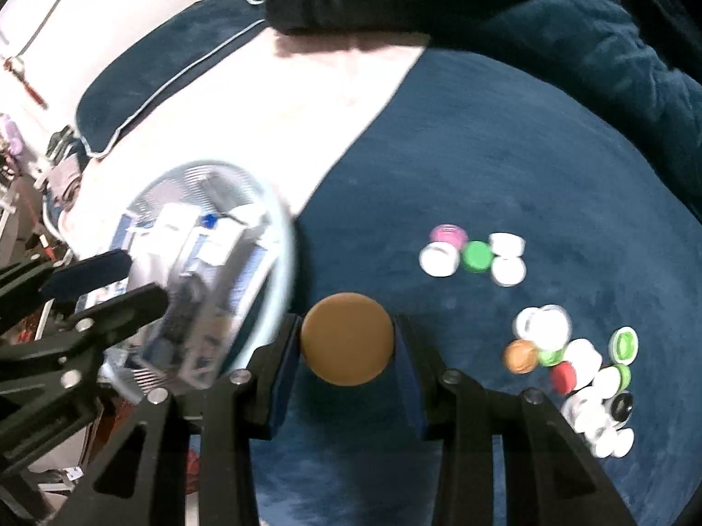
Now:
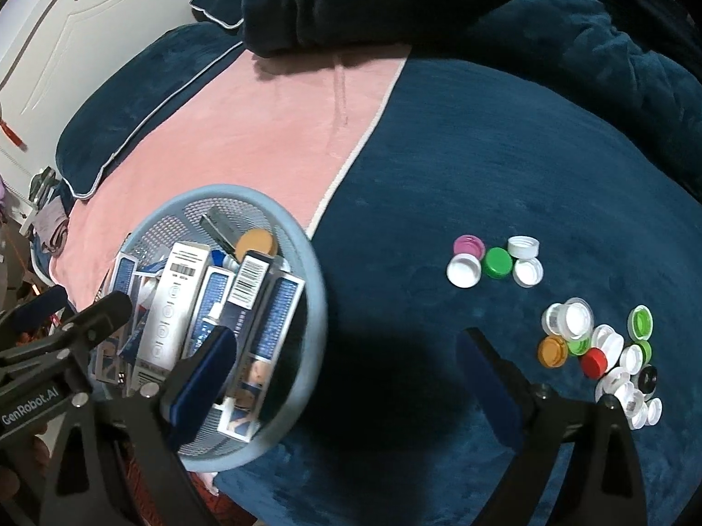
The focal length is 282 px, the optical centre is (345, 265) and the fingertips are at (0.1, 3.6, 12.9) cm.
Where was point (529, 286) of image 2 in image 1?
[506, 286]
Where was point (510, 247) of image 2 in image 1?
[491, 243]
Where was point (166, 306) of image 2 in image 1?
[152, 259]
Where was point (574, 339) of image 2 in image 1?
[547, 348]
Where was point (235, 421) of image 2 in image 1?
[195, 370]
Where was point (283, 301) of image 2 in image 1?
[252, 264]
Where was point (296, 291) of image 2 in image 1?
[264, 257]
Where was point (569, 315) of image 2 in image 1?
[545, 322]
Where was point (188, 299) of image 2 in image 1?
[173, 255]
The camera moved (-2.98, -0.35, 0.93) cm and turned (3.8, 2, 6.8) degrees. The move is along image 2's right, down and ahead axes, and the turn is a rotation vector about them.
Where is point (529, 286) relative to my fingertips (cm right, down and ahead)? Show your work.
In image 1: (506, 286)
Lens distortion: too large to triangulate
Depth by eye: about 21.3 cm
Right of the camera: about 16.5 cm
Down from the camera: about 2.0 cm
Offset = (right, down, depth) - fingertips = (16.5, 2.0, 21.3) - (0.1, 3.6, 12.9) = (16.4, -1.6, 8.4) cm
Between the fingers? no
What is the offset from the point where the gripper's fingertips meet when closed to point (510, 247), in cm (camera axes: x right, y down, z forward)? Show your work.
In image 1: (491, 243)
Lens distortion: too large to triangulate
Depth by eye: about 22.6 cm
Right of the camera: about 15.1 cm
Down from the camera: about -1.6 cm
Offset = (right, down, depth) - fingertips = (15.1, -1.6, 22.6) - (0.1, 3.6, 12.9) = (15.0, -5.2, 9.7) cm
Between the fingers? no
